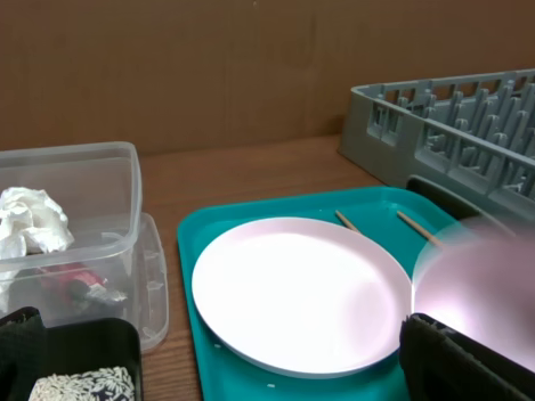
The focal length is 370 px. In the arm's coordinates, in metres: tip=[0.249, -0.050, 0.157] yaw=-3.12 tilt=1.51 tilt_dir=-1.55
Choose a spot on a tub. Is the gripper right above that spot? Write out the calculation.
Tub: pixel (115, 219)
Where the gripper would land: below the picture
Offset right in the picture: about -0.123 m
Offset up in the picture: about 0.284 m
Picture right, in the arm's axes = (cos(yaw), sin(yaw)) = (cos(-3.12), sin(-3.12)) = (-1.000, -0.022)
Picture up, in the arm's axes = (-sin(yaw), cos(yaw)) = (0.022, -1.000)
Move = offset right * picture right + offset up * picture up = -0.123 * (-1.000, -0.022) + 0.284 * (0.022, -1.000) = (0.129, -0.281) m
Target = tip + move = (0.249, -0.050) + (0.129, -0.281) = (0.378, -0.331) m
Length of the move = sqrt(0.129^2 + (-0.281)^2) = 0.309 m
Lined up (within 0.02 m)? 0.309 >= 0.02, so no
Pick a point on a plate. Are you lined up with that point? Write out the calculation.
Plate: pixel (298, 293)
Where the gripper would land: below the picture
Offset right in the picture: about 0.066 m
Offset up in the picture: about 0.179 m
Picture right, in the arm's axes = (cos(yaw), sin(yaw)) = (cos(-3.12), sin(-3.12)) = (-1.000, -0.022)
Picture up, in the arm's axes = (-sin(yaw), cos(yaw)) = (0.022, -1.000)
Move = offset right * picture right + offset up * picture up = 0.066 * (-1.000, -0.022) + 0.179 * (0.022, -1.000) = (-0.062, -0.180) m
Target = tip + move = (0.249, -0.050) + (-0.062, -0.180) = (0.187, -0.230) m
Length of the move = sqrt((-0.062)^2 + (-0.180)^2) = 0.190 m
Lined up (within 0.02 m)? 0.190 >= 0.02, so no
